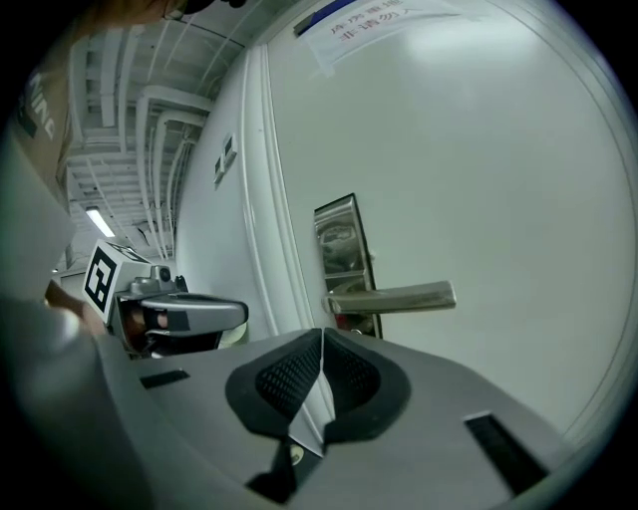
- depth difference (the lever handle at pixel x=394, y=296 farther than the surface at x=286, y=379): 5.4 cm
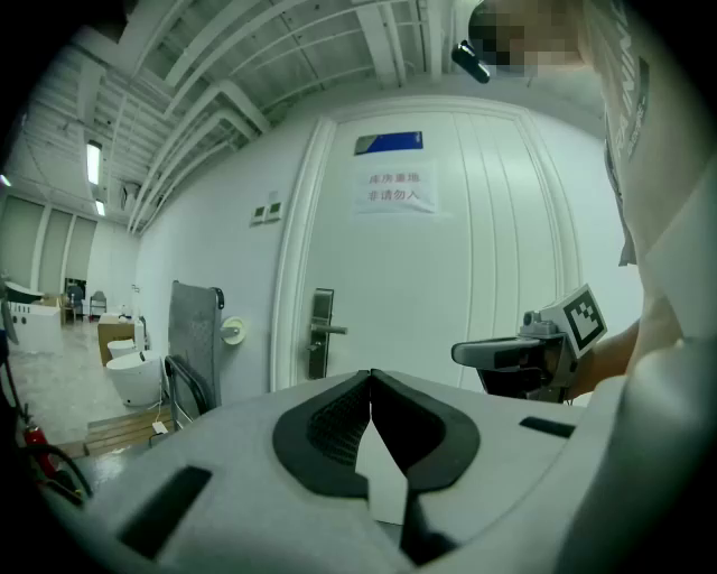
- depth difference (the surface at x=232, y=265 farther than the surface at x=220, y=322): 25.1 cm
